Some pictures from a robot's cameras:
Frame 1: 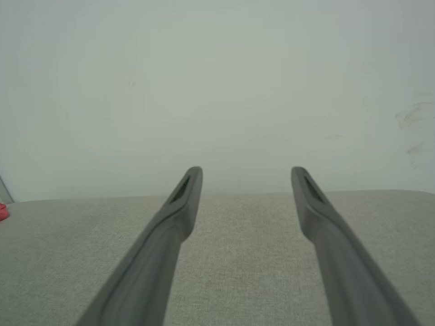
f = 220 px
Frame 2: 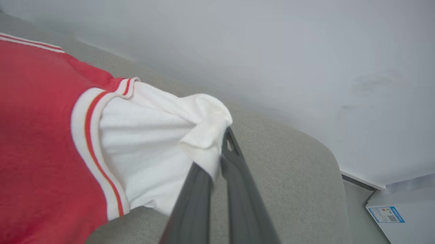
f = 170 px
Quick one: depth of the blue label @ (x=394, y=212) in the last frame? about 63.6 cm
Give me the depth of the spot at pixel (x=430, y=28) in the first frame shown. about 42.9 cm
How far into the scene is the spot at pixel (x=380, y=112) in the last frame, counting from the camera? about 48.1 cm
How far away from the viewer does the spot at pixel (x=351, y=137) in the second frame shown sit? about 58.8 cm
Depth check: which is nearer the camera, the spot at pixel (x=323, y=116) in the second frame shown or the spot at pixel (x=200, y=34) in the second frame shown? the spot at pixel (x=200, y=34) in the second frame shown
